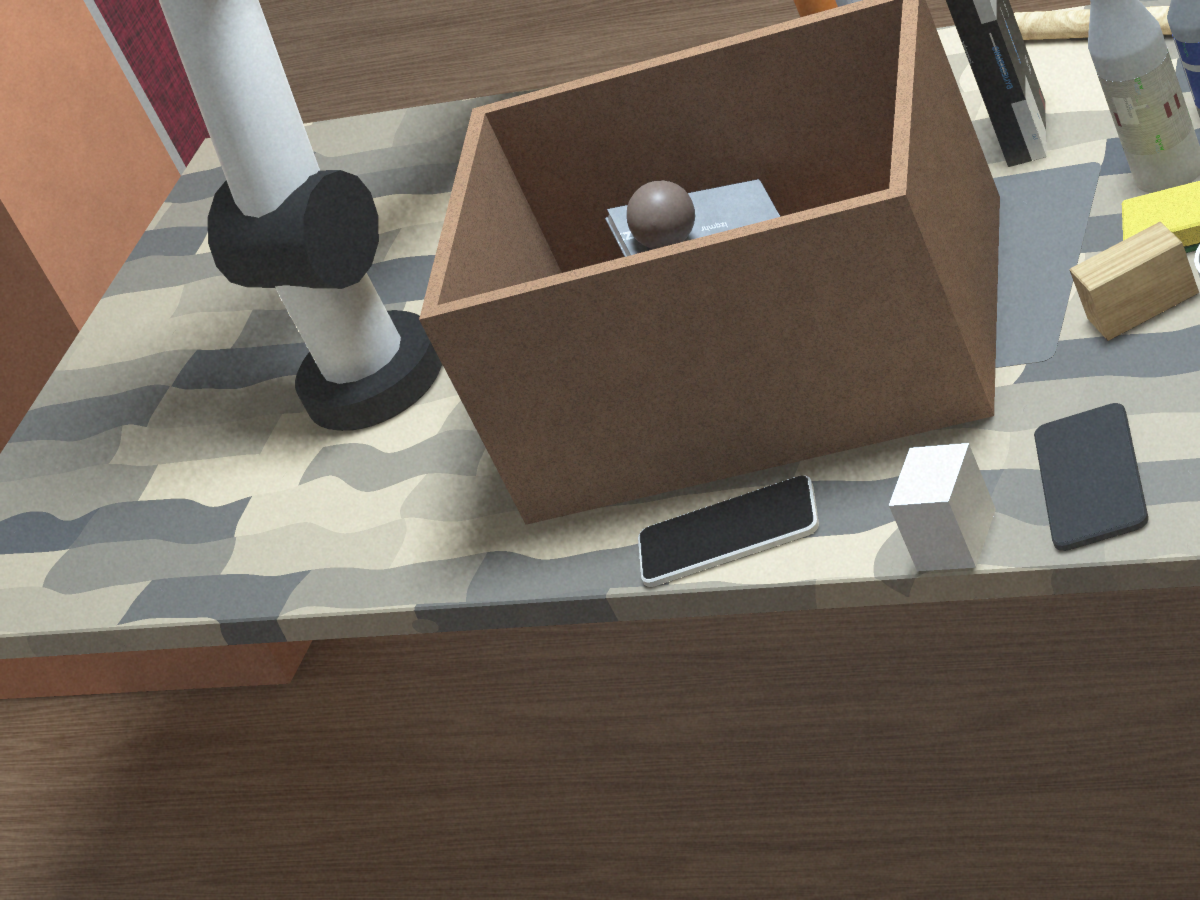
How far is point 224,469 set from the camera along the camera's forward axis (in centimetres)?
290.7

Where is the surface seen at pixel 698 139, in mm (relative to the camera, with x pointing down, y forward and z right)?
(-263, 2752, 83)

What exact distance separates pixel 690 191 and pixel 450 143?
48.5cm

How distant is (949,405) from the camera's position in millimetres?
2540

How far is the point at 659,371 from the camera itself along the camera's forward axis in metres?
2.550

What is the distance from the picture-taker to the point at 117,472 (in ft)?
9.749

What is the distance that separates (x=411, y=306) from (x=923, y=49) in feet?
2.024

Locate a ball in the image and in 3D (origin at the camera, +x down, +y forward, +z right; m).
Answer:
(660, 214), at (-0.191, 2.641, 0.049)

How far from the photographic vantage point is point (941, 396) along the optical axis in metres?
2.535

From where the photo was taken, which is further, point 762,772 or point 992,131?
point 762,772

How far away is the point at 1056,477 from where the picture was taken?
2442 mm

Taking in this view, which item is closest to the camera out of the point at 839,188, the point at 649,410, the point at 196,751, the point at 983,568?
the point at 983,568

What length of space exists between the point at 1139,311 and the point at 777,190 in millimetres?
369

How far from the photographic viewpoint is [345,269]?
2794 mm

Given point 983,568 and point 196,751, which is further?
point 196,751

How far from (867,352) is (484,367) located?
0.303 metres

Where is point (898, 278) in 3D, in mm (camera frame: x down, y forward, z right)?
(-130, 2468, 227)

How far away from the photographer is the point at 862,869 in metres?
3.128
